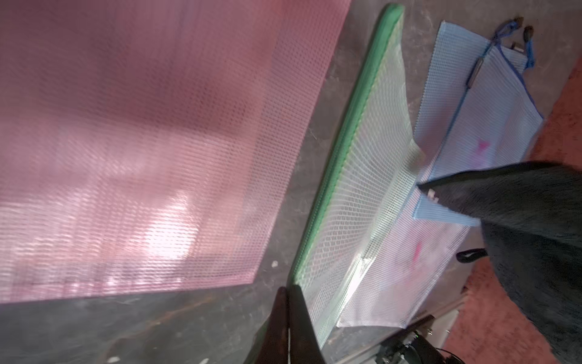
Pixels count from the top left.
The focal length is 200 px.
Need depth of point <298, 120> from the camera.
170 mm

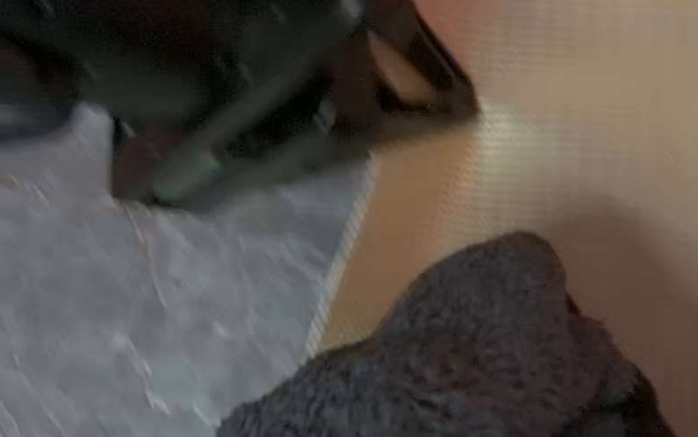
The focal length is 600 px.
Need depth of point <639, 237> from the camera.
190 mm

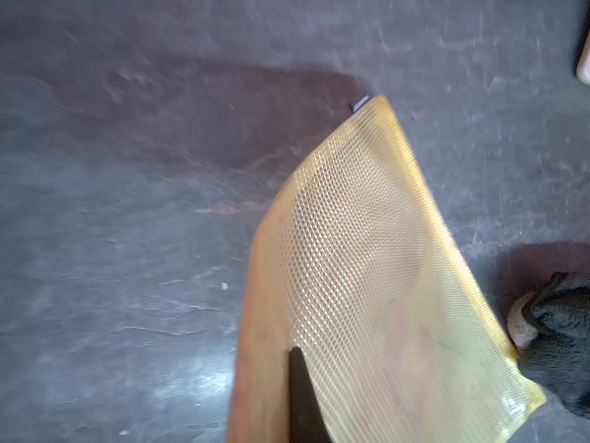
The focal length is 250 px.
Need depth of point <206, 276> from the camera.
218 mm

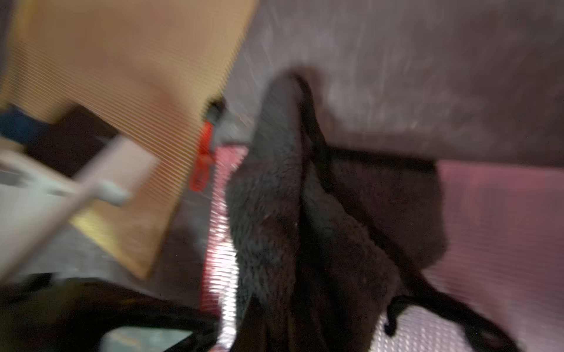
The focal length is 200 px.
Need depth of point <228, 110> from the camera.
144 mm

